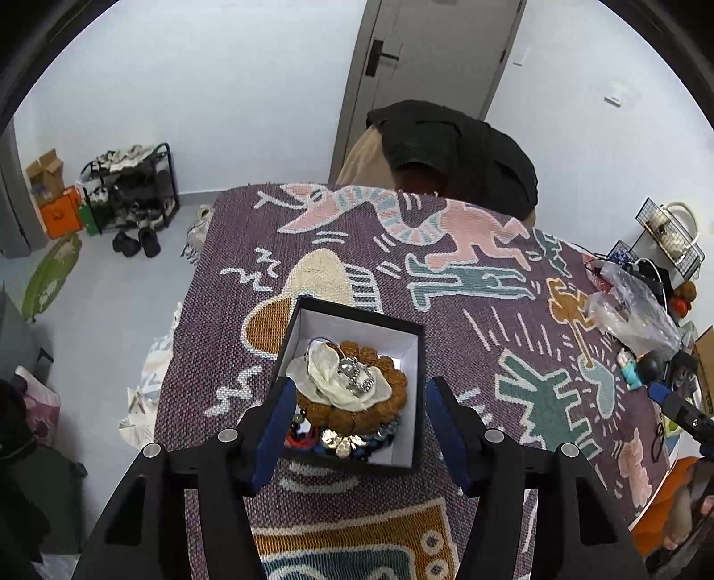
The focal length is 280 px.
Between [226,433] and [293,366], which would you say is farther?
[293,366]

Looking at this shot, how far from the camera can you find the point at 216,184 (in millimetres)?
1447

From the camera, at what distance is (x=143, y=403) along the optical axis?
369 millimetres

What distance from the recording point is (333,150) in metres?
1.44

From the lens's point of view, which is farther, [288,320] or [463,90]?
[463,90]

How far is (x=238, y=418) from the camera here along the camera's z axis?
195 mm

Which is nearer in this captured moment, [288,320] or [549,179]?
[288,320]

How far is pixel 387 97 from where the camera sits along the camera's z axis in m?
1.19

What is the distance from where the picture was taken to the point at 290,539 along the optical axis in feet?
0.46

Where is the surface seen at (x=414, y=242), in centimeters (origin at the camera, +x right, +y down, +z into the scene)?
(8.1, -9.9, 38.9)

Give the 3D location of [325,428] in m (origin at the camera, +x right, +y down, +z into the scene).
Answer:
(-0.025, 0.088, 0.193)

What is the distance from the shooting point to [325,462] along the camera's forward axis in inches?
6.25

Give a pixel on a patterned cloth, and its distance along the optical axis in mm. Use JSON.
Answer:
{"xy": [469, 339], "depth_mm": 296}

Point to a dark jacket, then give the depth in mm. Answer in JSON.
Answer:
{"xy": [455, 147], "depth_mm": 545}

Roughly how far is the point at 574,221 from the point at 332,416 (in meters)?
1.25

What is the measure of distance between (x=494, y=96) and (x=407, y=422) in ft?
6.23

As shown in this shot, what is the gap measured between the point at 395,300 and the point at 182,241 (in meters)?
1.50

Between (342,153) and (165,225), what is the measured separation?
1179 millimetres

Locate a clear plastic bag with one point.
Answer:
[629, 308]

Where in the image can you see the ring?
(355, 375)

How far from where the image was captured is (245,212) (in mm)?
344
